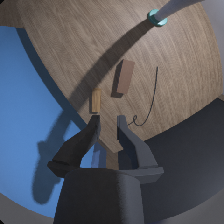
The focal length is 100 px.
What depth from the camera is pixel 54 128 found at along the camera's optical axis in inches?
21.45

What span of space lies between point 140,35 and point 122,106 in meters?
0.348

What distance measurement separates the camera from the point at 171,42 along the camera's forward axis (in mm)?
316

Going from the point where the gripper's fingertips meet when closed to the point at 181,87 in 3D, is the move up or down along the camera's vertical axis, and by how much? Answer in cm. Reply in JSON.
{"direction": "up", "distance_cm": 14.9}

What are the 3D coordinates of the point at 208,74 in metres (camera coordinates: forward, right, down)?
(0.368, 0.591, -0.232)

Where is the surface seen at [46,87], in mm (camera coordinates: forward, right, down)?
(613, -492, -183)

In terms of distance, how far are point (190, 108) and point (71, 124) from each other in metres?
0.859

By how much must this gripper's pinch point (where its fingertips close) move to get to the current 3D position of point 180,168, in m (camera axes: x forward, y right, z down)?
(0.251, 0.381, 0.299)

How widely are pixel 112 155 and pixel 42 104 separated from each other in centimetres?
172.9

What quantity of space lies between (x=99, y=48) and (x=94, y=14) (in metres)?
0.172

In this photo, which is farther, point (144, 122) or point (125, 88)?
point (144, 122)

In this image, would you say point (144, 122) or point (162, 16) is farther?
point (144, 122)

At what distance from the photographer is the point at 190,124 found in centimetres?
54.8

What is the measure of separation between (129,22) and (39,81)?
2.212ft

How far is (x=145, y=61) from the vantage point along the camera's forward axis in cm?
37.3

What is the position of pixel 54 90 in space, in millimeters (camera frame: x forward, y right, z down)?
(685, -464, -169)

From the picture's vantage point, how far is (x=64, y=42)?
32.7 centimetres

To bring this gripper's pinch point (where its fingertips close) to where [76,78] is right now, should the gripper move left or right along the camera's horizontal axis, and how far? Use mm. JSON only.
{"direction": "left", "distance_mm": 158}

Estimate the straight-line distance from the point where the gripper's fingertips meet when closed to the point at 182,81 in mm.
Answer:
495

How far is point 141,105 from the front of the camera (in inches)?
18.85

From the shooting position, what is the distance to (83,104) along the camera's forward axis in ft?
1.571

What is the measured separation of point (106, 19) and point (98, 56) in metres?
0.175

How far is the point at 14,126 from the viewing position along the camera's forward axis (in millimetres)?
293

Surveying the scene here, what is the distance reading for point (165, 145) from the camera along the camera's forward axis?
567 millimetres
